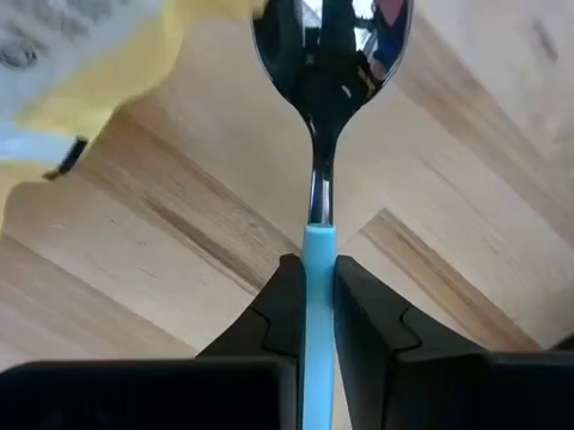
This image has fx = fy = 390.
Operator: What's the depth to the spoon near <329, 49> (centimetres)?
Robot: Depth: 9.2 centimetres.
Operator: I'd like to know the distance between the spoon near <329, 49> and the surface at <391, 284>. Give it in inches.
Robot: Straight line: 3.3 inches.
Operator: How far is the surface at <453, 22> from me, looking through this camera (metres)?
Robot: The surface at <453, 22> sits about 0.103 metres away.
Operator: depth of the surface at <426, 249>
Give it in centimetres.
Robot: That's 13.2 centimetres.
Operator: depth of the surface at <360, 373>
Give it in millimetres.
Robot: I'd estimate 75 millimetres.
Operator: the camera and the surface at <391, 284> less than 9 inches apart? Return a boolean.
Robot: true
